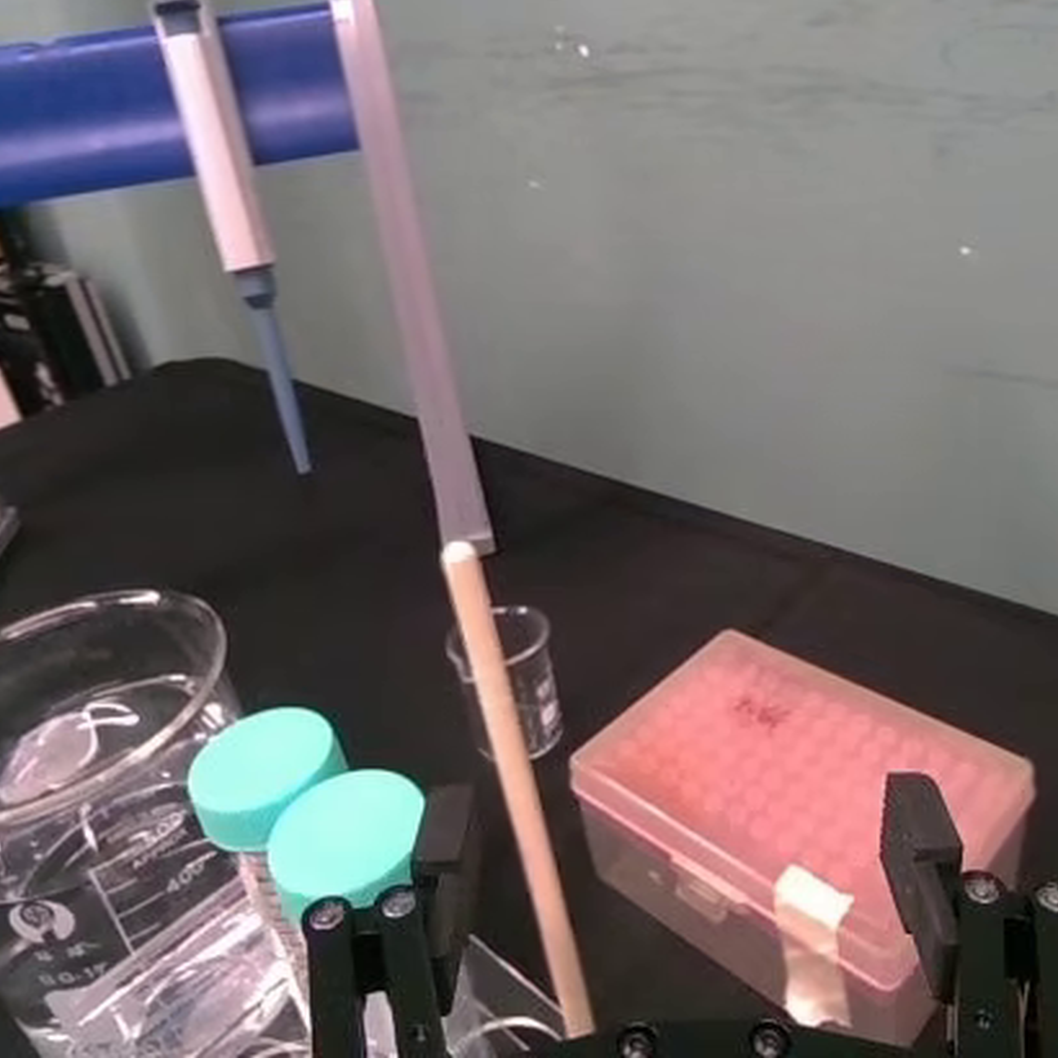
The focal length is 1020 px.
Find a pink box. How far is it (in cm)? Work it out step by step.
Location: (728, 793)
Edges: (727, 966), (851, 685)
Size in the image = sqrt((851 - 727)^2 + (966 - 685)^2) = 307 px
Real size ≈ 9.3 cm
Distance from the camera = focal length * real size / size in the image = 1020 * 9.3 / 307 = 30.9 cm
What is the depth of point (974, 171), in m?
0.653
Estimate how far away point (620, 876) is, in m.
0.329
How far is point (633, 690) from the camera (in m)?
0.429
